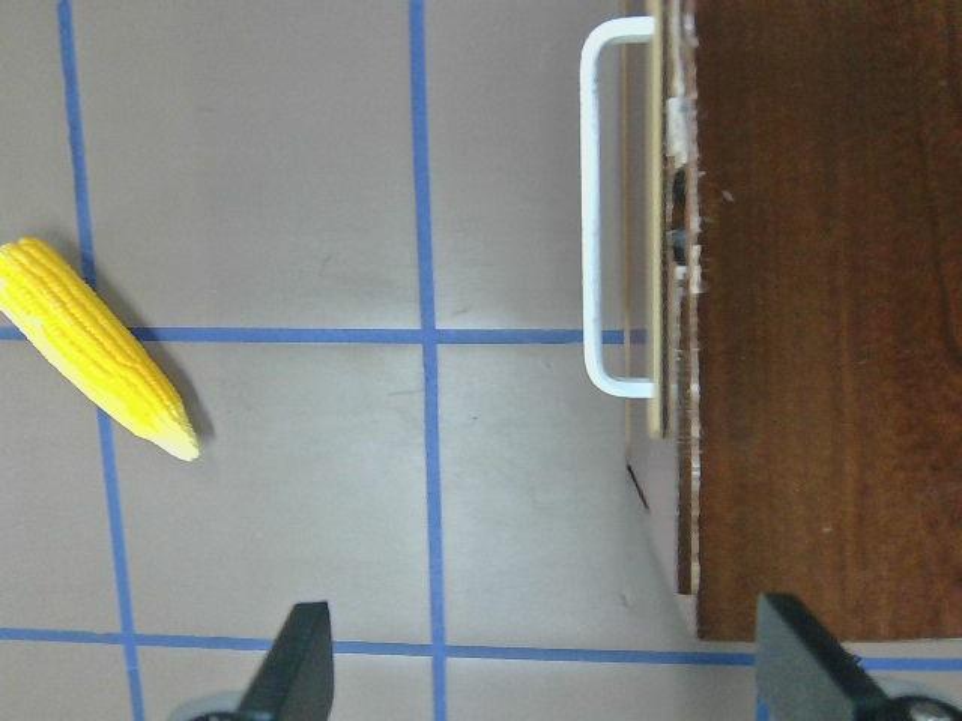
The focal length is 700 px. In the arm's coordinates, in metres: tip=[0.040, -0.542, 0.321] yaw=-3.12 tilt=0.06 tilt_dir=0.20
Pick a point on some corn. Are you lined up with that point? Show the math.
Corn: pixel (57, 311)
Spot straight below the gripper: (534, 386)
Gap right in the picture ≈ -0.313 m
Gap up in the picture ≈ 0.060 m
Picture right, in the arm's axes = (cos(yaw), sin(yaw)) = (cos(-3.12), sin(-3.12)) = (-1.000, -0.022)
Picture up, in the arm's axes = (-sin(yaw), cos(yaw)) = (0.022, -1.000)
Move = gap right · picture right + gap up · picture up = -0.313 · (-1.000, -0.022) + 0.060 · (0.022, -1.000) = (0.314, -0.053) m
Goal = tip + move = (0.040, -0.542) + (0.314, -0.053) = (0.354, -0.595) m
Length of the move = √(0.314² + (-0.053)²) = 0.318 m
Lined up (within 0.02 m)? 0.318 ≥ 0.02, so no
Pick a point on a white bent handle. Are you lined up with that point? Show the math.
White bent handle: pixel (620, 30)
Spot straight below the gripper: (534, 386)
Gap right in the picture ≈ 0.038 m
Gap up in the picture ≈ 0.181 m
Picture right, in the arm's axes = (cos(yaw), sin(yaw)) = (cos(-3.12), sin(-3.12)) = (-1.000, -0.022)
Picture up, in the arm's axes = (-sin(yaw), cos(yaw)) = (0.022, -1.000)
Move = gap right · picture right + gap up · picture up = 0.038 · (-1.000, -0.022) + 0.181 · (0.022, -1.000) = (-0.034, -0.182) m
Goal = tip + move = (0.040, -0.542) + (-0.034, -0.182) = (0.006, -0.724) m
Length of the move = √((-0.034)² + (-0.182)²) = 0.185 m
Lined up (within 0.02 m)? 0.185 ≥ 0.02, so no
